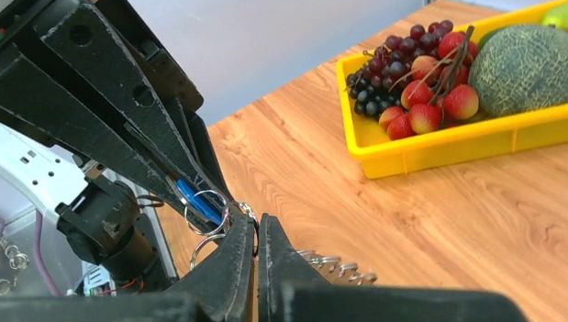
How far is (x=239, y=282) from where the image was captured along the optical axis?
8.2 cm

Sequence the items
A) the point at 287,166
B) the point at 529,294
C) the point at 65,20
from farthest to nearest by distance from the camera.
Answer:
the point at 287,166 > the point at 529,294 > the point at 65,20

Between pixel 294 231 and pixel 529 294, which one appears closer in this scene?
pixel 529 294

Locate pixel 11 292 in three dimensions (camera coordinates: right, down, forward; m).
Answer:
(-0.416, 0.200, 0.561)

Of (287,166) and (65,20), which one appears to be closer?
(65,20)

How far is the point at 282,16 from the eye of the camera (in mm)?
769

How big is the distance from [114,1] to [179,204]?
0.094m

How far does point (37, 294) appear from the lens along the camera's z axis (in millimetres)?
544

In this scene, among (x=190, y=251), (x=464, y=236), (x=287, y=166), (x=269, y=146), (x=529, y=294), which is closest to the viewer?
(x=529, y=294)

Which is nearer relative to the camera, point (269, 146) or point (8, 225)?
point (269, 146)

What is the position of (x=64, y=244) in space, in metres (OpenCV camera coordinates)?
(-0.360, 0.136, 0.614)

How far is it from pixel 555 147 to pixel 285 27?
49.9 cm

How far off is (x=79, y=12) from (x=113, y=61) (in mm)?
20

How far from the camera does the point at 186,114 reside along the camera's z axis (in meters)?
0.211

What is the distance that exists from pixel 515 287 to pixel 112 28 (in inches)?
15.80

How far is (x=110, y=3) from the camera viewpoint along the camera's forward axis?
6.66 inches

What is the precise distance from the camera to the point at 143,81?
6.25 inches

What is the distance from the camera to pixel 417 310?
0.034 meters

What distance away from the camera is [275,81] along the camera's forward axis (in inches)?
32.56

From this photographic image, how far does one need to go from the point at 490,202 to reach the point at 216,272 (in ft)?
1.451

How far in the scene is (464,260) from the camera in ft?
1.353

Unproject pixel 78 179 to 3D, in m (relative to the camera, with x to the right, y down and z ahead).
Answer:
(-0.234, 0.021, 0.431)

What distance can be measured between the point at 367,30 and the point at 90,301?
0.911 metres
